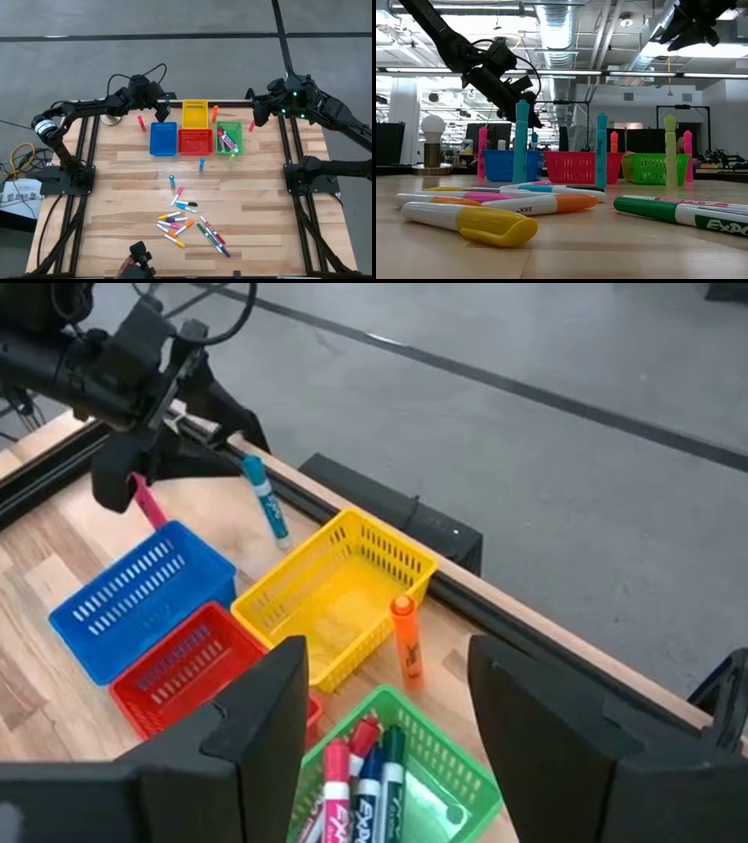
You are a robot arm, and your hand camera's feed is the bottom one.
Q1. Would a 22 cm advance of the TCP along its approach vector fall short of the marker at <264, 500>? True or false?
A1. true

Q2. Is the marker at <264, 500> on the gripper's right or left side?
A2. left

